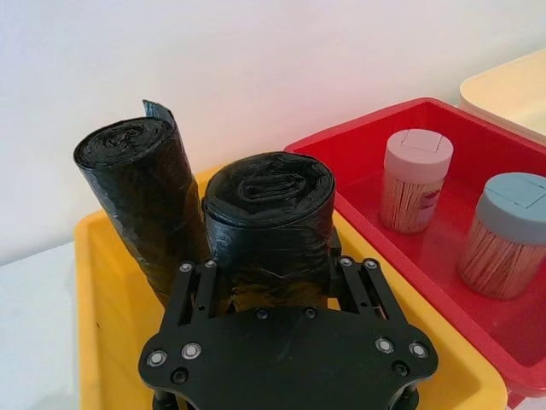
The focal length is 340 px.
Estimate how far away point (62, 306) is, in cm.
28.8
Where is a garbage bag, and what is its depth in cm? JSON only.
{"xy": [269, 213], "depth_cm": 12.5}
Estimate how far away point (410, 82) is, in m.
0.443
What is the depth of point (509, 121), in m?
0.286
